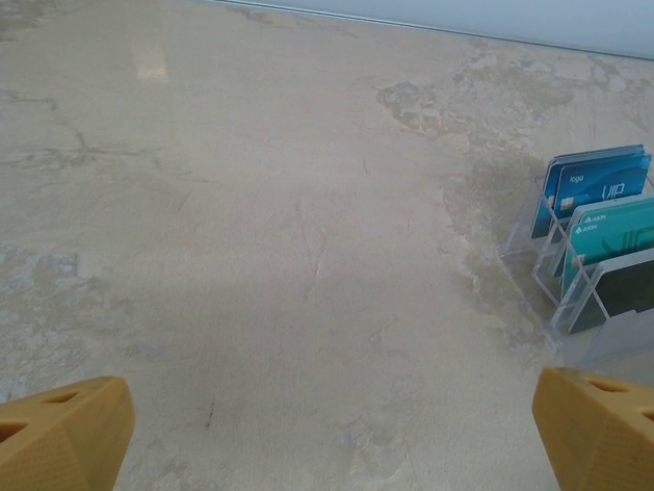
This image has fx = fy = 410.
**distance from camera to the blue card located at [594, 188]?**
That's 11.0 in.

**depth of the teal card located at [622, 229]**
The depth is 10.7 in.

**Estimate how far the blue card located at [594, 188] lies from the dark card located at [632, 286] in the physical scene.**
Somewhere around 2.7 in.

**How far apart, point to point, are the teal card located at [622, 229] and the surface at [595, 202]?**
Roughly 1.0 in in a straight line.

**Going by depth from the camera, is the dark card located at [632, 286] the nearer one relative to the surface at [606, 84]? Return a boolean.**
True

**How far is the surface at [595, 202] from where the picture was taken?**
11.2 in, roughly.

